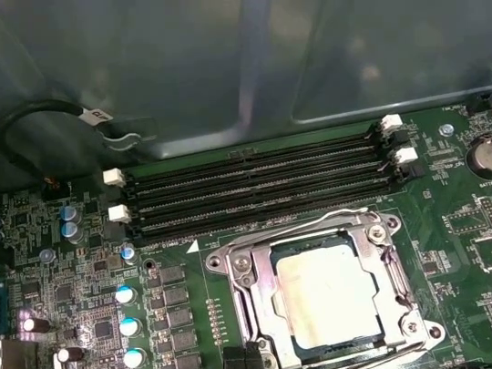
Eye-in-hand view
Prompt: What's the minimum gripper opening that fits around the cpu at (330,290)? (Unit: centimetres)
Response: Roughly 4.4 cm.

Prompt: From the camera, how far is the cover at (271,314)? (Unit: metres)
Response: 0.166 m from the camera.

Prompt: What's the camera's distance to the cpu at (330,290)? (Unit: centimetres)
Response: Maybe 16.8 cm.

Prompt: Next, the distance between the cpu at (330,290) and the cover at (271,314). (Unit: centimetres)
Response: Roughly 3.0 cm in a straight line.

